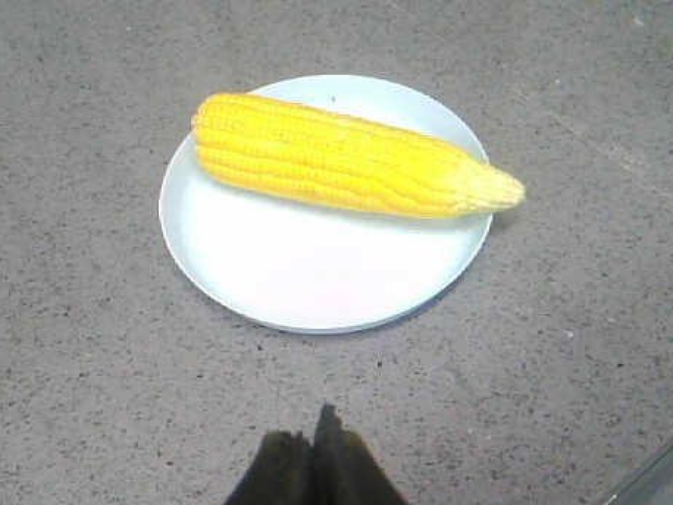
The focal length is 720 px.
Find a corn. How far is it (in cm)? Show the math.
Location: (276, 147)
Endpoints: (194, 129), (520, 201)
Apparent size = √((520 - 194)² + (201 - 129)²) = 334 px
Physical size ≈ 17.7 cm
Distance from the camera = focal length × physical size / apparent size = 720 × 17.7 / 334 = 38.2 cm
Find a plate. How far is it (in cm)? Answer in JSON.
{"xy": [300, 267], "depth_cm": 38.6}
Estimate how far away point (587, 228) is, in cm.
39.3
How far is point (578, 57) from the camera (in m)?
0.468
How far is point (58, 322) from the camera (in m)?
0.382
